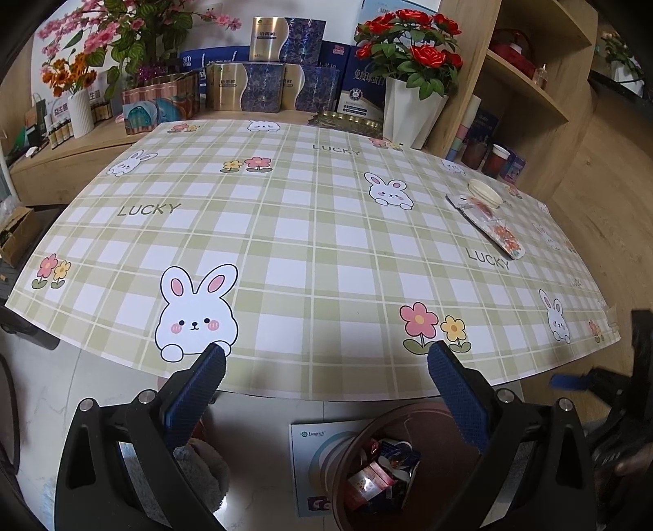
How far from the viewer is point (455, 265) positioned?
0.284m

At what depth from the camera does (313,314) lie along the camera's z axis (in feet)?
0.676

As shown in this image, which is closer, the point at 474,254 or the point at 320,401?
the point at 320,401

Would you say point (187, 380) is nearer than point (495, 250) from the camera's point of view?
Yes

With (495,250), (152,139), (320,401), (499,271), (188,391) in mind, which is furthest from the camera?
(152,139)

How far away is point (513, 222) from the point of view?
1.393 feet

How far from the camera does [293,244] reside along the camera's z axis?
254mm

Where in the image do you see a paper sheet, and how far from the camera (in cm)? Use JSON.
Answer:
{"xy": [314, 458], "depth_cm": 45.2}

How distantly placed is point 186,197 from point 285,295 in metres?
0.192

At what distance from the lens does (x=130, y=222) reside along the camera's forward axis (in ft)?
0.760

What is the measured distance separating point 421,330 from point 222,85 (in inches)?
32.35

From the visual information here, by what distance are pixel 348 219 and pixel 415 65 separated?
46.5 cm

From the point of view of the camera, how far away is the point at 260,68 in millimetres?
533

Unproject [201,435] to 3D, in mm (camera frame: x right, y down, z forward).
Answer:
(-284, 378, 437)

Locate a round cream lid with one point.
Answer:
(484, 190)

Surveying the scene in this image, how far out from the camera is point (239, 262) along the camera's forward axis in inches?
8.90

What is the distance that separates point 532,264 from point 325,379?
0.422 meters

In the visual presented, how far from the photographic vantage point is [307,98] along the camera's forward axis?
0.662m

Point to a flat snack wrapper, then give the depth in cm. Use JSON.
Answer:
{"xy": [490, 229], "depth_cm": 35.8}

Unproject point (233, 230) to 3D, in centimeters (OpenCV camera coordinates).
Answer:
(-9.7, -4.4, 25.1)

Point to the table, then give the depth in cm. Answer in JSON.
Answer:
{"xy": [286, 229], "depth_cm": 26.7}
